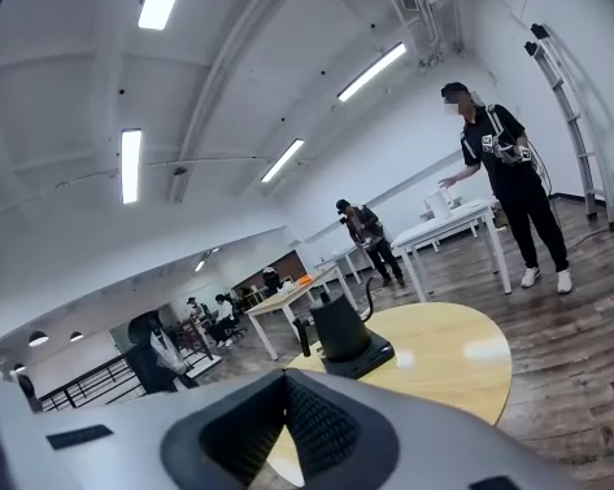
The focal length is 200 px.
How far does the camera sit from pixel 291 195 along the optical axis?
18.285 ft

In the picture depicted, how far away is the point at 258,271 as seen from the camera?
5.81 metres

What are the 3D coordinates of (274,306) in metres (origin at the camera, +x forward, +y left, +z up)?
(1.945, 0.334, -0.641)

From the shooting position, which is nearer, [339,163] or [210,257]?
[339,163]

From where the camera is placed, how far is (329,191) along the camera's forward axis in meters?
4.90

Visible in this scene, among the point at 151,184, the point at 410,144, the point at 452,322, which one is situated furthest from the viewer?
the point at 410,144

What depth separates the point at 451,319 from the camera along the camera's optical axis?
434 mm

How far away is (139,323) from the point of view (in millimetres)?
1017

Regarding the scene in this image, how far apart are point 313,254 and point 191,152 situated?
3.97 meters

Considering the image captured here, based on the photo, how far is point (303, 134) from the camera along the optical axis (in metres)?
4.11

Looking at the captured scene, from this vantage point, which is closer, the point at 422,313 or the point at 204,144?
the point at 422,313

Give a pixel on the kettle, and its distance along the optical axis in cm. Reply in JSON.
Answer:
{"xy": [343, 332], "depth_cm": 45.4}

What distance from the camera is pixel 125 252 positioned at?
279.9cm

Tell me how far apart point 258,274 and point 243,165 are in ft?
10.38

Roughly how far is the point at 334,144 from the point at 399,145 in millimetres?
1482

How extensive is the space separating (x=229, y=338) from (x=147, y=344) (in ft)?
12.81

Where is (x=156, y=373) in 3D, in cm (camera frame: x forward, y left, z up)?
(98.8, 109.8, -92.8)

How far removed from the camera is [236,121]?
9.750ft
